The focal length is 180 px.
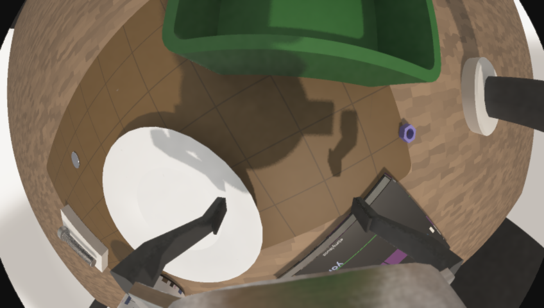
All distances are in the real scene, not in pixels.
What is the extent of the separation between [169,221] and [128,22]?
182mm

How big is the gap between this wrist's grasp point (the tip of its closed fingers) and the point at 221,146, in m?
0.061

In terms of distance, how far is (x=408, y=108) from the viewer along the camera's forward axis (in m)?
0.113

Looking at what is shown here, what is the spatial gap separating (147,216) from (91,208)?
118mm

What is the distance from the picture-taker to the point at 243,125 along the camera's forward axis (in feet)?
0.384

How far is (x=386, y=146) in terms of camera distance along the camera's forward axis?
0.120 meters

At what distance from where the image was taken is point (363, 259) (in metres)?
0.139

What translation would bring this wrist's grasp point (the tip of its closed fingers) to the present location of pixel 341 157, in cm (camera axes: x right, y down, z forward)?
(3.9, -2.8, 1.9)

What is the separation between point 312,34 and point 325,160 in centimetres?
8.6

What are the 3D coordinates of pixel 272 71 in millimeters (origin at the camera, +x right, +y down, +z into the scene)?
(0, -46, 95)

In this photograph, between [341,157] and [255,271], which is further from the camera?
[255,271]

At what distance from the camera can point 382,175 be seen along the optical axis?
127 mm

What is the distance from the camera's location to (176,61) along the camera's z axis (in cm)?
10.4

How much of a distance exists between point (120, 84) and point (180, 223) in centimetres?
13.1

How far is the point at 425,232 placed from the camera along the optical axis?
5.27 inches

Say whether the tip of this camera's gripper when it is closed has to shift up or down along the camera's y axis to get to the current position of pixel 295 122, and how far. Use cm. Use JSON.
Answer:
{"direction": "up", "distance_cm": 5.2}

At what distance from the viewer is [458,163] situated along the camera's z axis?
12.7cm

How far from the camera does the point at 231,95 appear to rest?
111 millimetres

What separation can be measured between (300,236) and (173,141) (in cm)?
12.5

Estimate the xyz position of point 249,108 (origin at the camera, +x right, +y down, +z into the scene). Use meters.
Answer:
(-0.015, -0.030, 0.114)

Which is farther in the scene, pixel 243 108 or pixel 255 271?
pixel 255 271

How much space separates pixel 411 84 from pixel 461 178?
14.9 cm

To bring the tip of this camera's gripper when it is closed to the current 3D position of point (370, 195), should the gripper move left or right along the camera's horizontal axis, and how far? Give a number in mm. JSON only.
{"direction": "right", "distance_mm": 69}

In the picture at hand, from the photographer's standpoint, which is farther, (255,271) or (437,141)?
(255,271)

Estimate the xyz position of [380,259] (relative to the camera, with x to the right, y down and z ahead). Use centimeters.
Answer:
(11.2, 10.8, 14.0)
